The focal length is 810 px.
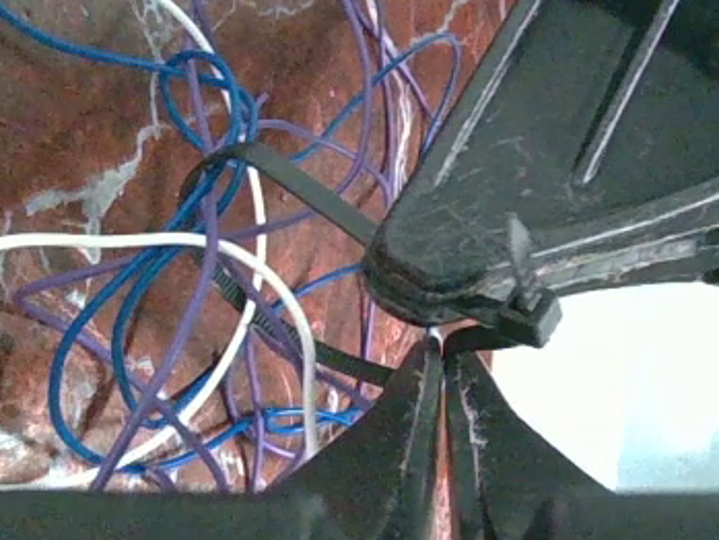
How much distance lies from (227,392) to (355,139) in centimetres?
9.1

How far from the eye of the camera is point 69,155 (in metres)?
0.17

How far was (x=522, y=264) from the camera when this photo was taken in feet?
0.39

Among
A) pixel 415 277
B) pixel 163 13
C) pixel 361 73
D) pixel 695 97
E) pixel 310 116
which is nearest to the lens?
pixel 415 277

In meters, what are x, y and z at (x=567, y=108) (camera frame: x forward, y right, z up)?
(0.135, 0.036, 0.028)

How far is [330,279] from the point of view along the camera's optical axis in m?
0.23

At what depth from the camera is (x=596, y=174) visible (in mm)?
130

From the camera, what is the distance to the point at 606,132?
0.13 m

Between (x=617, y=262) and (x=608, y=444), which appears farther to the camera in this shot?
(x=608, y=444)

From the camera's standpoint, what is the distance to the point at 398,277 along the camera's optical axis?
11.5 centimetres

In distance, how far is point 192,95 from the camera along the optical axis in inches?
7.52

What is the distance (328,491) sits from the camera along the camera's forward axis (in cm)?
8.1

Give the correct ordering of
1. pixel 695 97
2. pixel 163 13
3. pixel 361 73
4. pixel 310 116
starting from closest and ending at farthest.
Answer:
pixel 695 97 < pixel 163 13 < pixel 310 116 < pixel 361 73

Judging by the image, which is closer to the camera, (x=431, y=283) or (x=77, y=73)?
(x=431, y=283)

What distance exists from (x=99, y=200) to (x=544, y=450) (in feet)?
0.38

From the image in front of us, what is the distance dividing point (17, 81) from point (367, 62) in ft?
0.39

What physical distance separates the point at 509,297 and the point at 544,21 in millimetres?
55

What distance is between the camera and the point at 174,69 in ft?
0.62

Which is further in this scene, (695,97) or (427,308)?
(695,97)

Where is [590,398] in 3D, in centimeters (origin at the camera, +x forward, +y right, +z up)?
(38.6, 11.3, -6.3)

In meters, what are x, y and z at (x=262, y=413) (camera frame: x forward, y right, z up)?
(0.205, -0.024, -0.036)

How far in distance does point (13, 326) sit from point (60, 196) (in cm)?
2.7

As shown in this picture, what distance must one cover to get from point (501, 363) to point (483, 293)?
0.20m
